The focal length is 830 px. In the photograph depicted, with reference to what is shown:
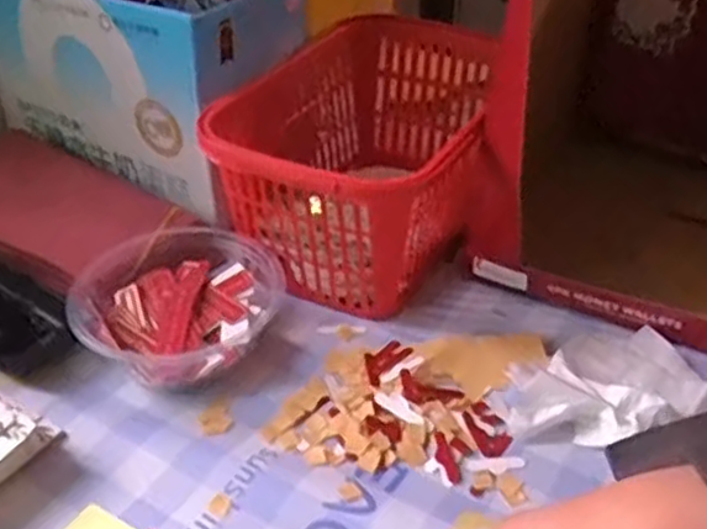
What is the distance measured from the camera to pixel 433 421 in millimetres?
434

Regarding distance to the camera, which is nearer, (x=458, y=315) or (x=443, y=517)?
(x=443, y=517)

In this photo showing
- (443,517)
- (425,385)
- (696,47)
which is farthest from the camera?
(696,47)

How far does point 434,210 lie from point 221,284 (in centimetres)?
13.9

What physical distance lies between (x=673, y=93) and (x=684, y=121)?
23 millimetres

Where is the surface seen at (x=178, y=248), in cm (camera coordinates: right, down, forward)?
(-10.7, -1.0, 51.1)

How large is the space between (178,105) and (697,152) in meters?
0.384

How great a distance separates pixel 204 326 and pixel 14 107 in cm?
29.0

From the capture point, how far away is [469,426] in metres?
0.436

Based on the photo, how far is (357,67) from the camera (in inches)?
24.09

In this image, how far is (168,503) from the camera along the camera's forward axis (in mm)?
403

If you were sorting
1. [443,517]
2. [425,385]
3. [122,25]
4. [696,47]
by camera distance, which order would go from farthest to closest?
[696,47] → [122,25] → [425,385] → [443,517]

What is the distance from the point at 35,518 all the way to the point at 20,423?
45 millimetres

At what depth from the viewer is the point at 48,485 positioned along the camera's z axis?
16.25 inches

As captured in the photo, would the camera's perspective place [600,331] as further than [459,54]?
No

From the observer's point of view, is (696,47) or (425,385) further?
(696,47)

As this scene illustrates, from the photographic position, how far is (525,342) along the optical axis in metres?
0.483

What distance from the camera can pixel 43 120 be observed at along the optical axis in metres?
0.616

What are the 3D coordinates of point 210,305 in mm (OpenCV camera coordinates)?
(-82, 23, 479)

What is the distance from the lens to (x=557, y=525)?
27.1 centimetres

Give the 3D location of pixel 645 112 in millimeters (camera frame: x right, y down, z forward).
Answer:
(221, -114, 617)

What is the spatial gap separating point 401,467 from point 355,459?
23 mm

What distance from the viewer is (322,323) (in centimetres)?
50.4
